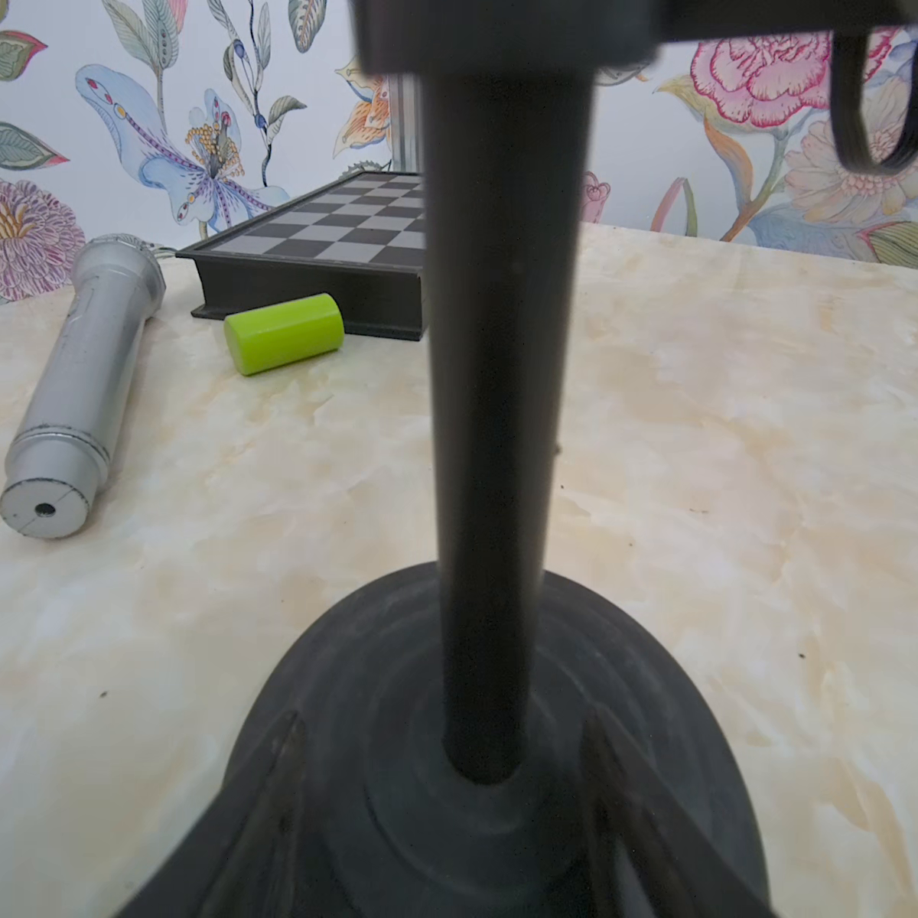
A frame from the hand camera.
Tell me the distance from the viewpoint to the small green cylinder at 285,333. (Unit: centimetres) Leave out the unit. 27.1
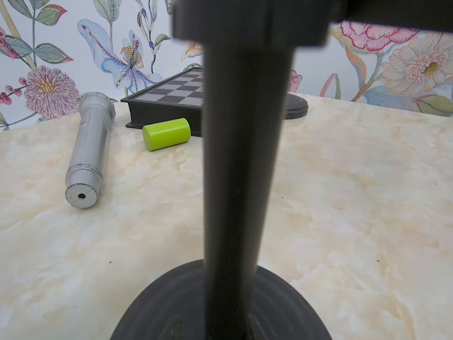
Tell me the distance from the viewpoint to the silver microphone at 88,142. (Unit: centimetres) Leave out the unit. 25.2
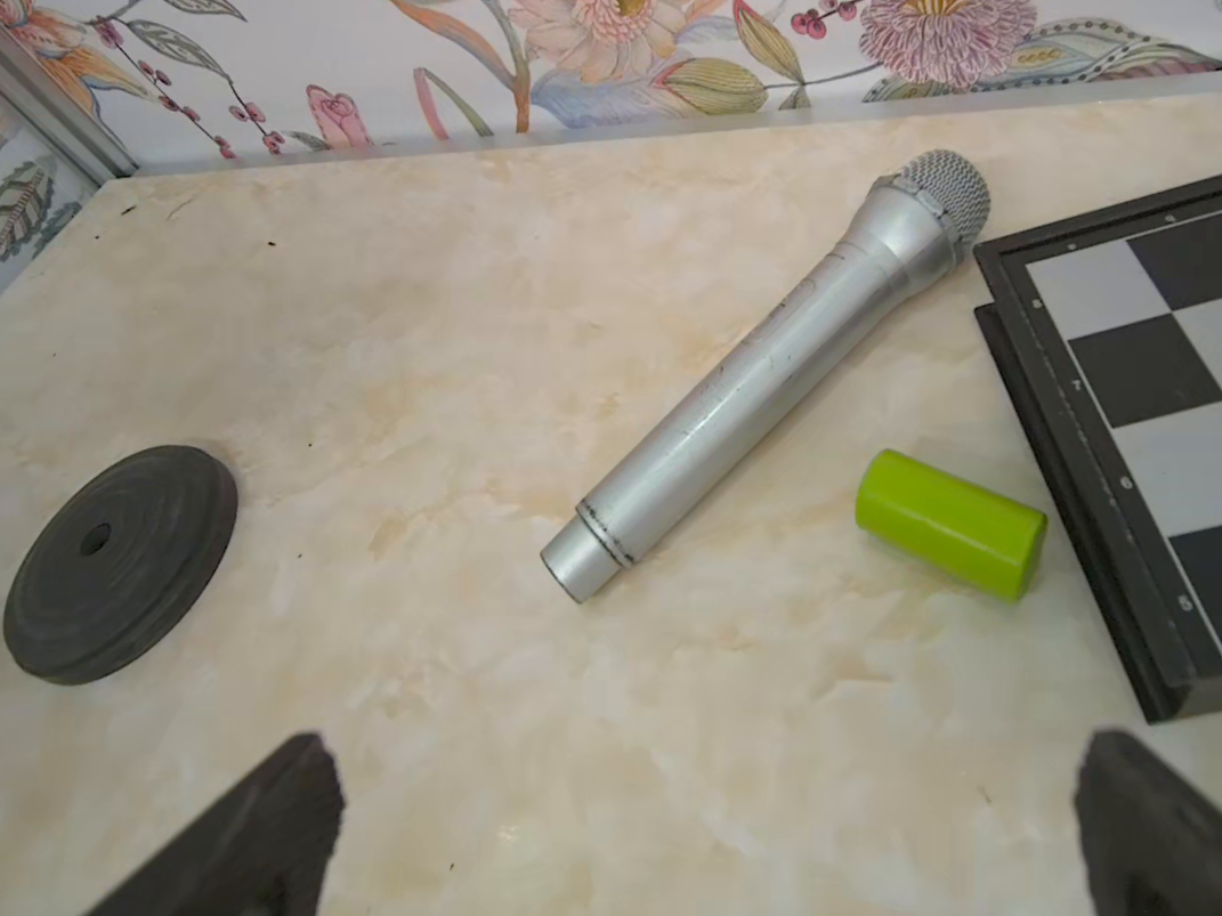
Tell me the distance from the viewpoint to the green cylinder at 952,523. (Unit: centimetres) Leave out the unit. 25.5
